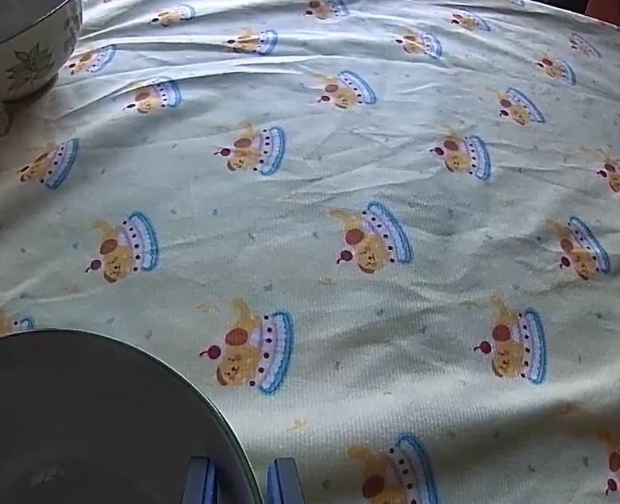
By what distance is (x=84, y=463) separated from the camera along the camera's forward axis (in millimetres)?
128

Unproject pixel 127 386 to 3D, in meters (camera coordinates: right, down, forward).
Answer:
(-0.049, 0.035, 0.122)

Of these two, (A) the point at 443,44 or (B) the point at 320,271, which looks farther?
(A) the point at 443,44

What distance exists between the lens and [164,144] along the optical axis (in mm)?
263

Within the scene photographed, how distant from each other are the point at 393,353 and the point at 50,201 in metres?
0.191

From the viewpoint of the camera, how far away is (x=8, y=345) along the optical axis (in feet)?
0.392

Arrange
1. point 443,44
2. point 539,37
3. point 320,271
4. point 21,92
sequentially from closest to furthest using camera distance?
point 320,271
point 21,92
point 443,44
point 539,37

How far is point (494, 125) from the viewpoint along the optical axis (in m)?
0.287

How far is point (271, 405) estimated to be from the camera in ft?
0.595

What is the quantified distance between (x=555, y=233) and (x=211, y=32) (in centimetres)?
26.5

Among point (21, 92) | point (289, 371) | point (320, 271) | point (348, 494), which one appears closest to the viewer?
point (348, 494)

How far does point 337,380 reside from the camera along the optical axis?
7.45 inches

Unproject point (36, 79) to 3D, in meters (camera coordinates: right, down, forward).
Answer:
(-0.167, -0.119, 0.266)

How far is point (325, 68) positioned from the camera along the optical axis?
30.6 cm

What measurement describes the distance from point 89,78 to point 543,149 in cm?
29.9

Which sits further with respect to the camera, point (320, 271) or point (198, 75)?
point (198, 75)

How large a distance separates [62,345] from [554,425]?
0.191 metres

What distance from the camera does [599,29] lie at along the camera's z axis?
394 millimetres

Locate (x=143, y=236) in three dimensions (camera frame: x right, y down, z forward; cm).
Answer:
(-7.9, -0.9, 22.6)

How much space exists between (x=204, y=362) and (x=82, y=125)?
176 mm

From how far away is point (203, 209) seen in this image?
23.6cm

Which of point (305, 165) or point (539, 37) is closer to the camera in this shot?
point (305, 165)

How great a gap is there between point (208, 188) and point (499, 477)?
19.0cm
